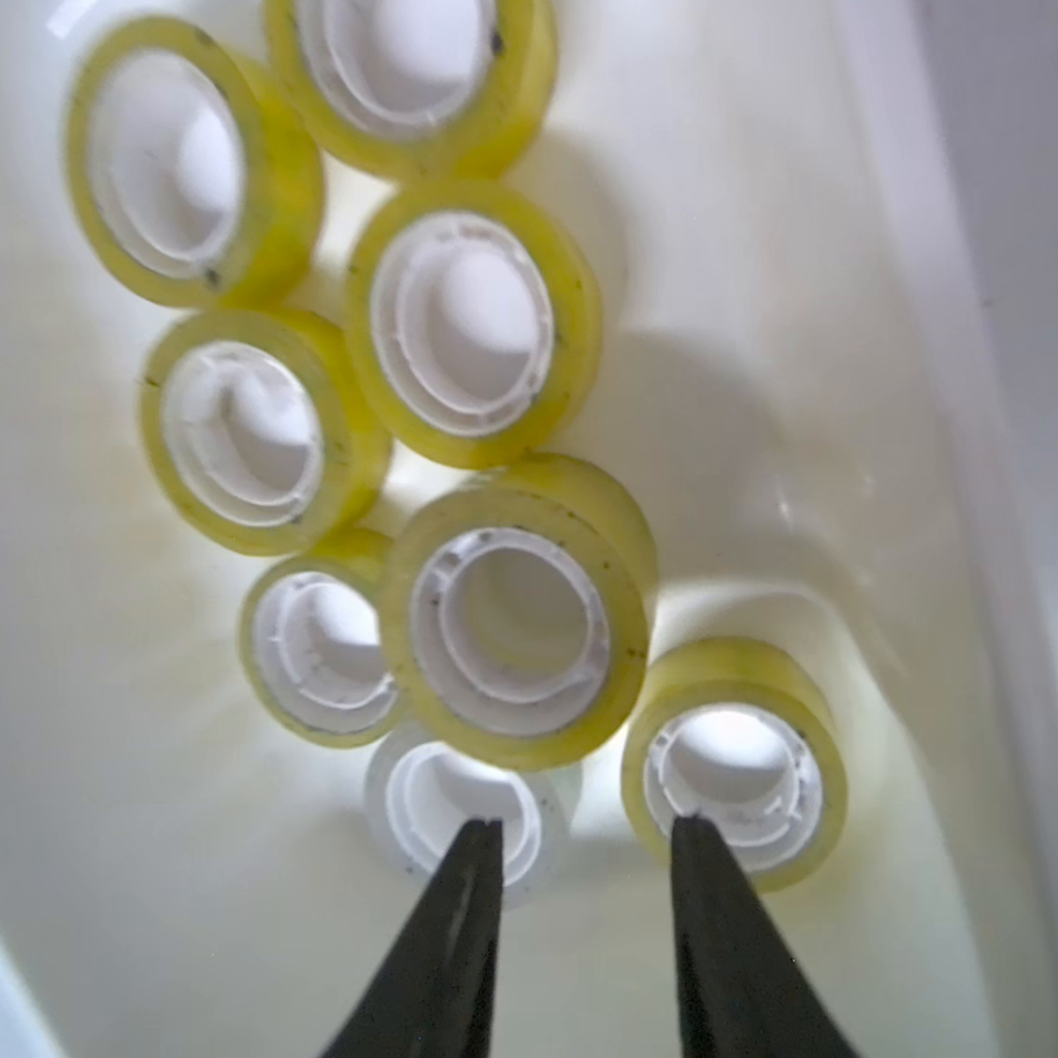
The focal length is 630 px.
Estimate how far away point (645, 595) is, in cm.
11.0
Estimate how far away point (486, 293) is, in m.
0.122
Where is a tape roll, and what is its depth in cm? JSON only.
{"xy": [194, 160], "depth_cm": 12.6}
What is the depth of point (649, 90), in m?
0.114
